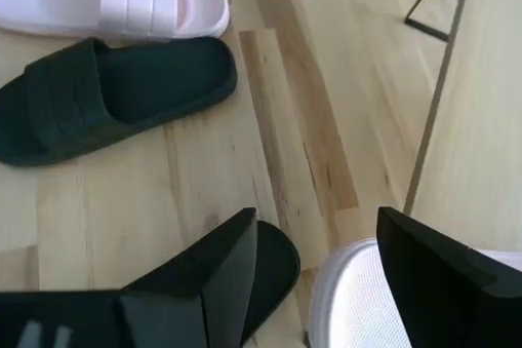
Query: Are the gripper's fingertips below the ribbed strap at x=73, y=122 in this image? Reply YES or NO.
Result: YES
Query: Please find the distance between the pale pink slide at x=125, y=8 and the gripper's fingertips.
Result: 326 mm
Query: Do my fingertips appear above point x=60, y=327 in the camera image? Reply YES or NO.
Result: YES
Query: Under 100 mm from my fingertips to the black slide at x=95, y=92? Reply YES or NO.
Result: NO
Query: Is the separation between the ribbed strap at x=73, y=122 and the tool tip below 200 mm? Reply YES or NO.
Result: NO
